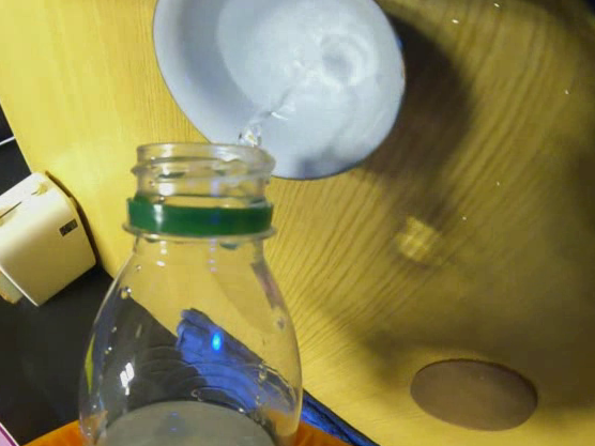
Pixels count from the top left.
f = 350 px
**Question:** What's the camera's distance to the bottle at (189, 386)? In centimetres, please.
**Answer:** 6.4

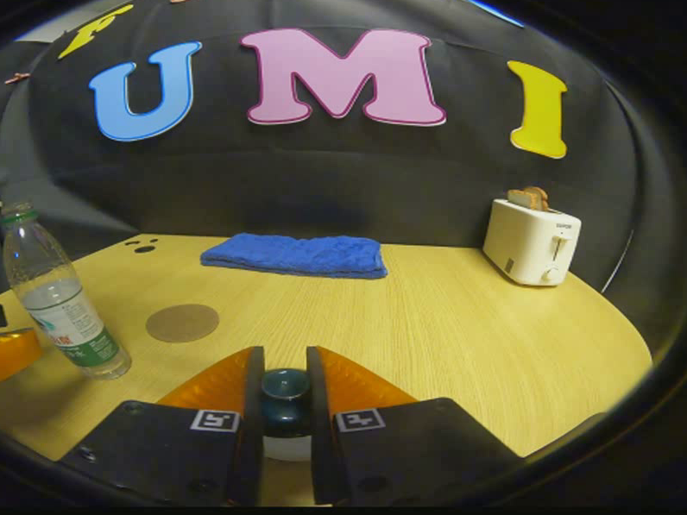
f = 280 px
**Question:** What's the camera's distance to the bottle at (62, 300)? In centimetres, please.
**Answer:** 13.1

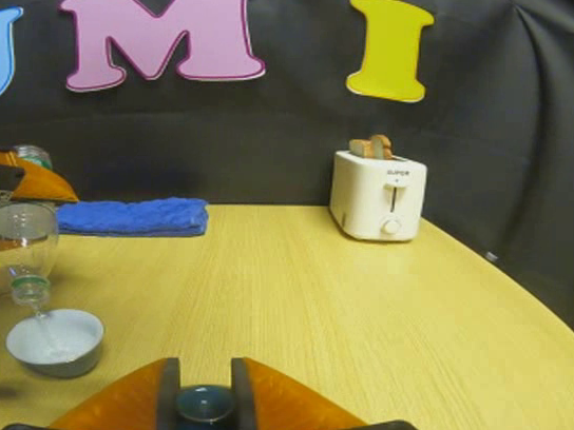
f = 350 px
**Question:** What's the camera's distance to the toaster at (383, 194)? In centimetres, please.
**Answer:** 53.6

